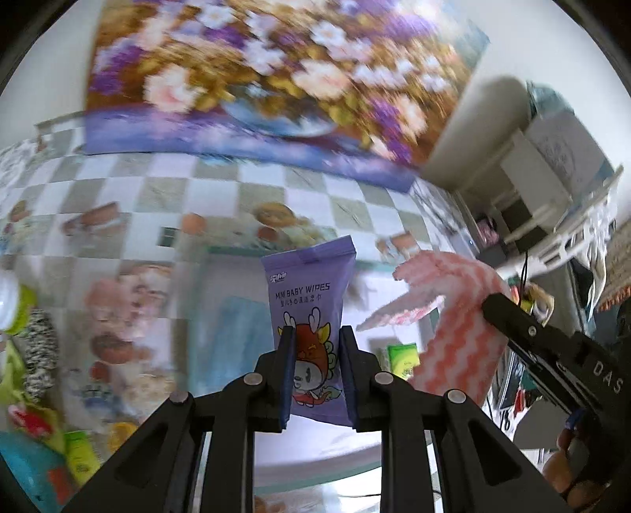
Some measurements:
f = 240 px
> How much more depth does pixel (x=340, y=461) have than pixel (x=327, y=390)?
8.9cm.
> what's the real distance pixel (x=258, y=347) to the wipes @ (x=310, y=299)
11.2cm.
> How far away from the viewer does the wipes @ (x=310, y=299) sit?
11.2cm.
> How far does pixel (x=243, y=190) lie from the point of view of this shot?
29.3cm.
